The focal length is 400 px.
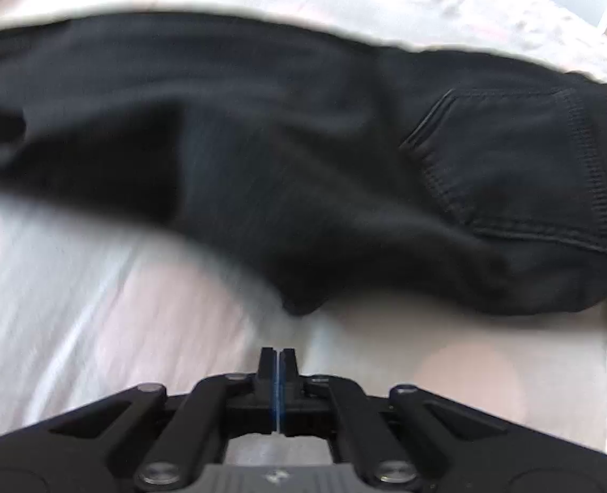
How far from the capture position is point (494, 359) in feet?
0.64

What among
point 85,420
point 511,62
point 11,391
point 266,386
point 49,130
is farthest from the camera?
point 511,62

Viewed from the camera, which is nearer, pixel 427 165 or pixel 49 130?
pixel 49 130

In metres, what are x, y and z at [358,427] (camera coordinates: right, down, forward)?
(0.011, 0.035, 0.072)

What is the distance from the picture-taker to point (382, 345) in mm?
191

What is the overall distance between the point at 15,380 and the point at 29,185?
0.12 meters

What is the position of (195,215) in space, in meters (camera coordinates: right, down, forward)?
(-0.051, -0.015, 0.184)

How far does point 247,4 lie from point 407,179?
0.28 meters

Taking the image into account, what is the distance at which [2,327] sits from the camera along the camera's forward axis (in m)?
0.16

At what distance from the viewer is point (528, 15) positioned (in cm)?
58.4

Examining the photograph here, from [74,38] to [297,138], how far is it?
23.7 centimetres

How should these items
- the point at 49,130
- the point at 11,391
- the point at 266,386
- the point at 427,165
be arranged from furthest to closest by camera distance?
the point at 427,165, the point at 49,130, the point at 11,391, the point at 266,386

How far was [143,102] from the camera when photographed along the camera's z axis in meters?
0.18

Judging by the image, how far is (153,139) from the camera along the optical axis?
186 mm

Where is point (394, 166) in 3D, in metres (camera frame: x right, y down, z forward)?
(0.053, -0.046, 0.227)

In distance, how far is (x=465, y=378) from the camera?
0.616 feet

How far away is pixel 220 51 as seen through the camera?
10.18 inches

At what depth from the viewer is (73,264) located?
18.9 cm

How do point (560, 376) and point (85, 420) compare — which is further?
point (560, 376)

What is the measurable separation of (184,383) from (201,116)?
0.12 m

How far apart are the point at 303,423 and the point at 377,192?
0.14m

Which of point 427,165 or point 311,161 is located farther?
point 427,165

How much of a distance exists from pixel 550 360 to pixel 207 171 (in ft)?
0.72
